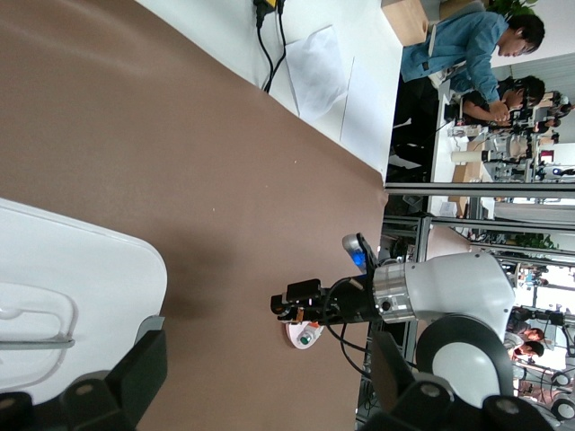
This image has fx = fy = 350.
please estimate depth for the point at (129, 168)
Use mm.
549 millimetres
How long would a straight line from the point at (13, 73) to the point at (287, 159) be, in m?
0.548 metres
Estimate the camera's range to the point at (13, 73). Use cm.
42.8 centimetres
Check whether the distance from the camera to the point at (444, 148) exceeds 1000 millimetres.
yes
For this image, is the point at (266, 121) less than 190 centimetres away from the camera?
yes
